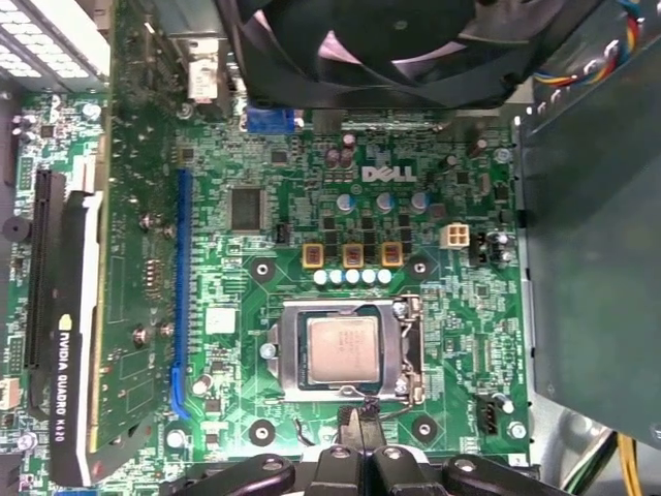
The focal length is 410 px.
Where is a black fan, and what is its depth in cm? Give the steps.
Position in the image: (394, 47)
Edge pixels: (235, 54), (552, 54)
Size in the image = 552 - 235 = 317 px
Real size ~ 9.3 cm
Depth = focal length * real size / size in the image = 410 * 9.3 / 317 = 12.0 cm
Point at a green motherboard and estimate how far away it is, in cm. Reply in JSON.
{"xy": [453, 309], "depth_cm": 19.6}
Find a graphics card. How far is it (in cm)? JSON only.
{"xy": [63, 319], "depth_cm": 12.1}
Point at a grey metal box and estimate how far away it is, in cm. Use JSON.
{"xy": [589, 259], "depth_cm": 16.2}
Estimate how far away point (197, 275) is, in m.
0.194
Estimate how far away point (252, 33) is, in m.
0.119
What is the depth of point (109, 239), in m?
0.126
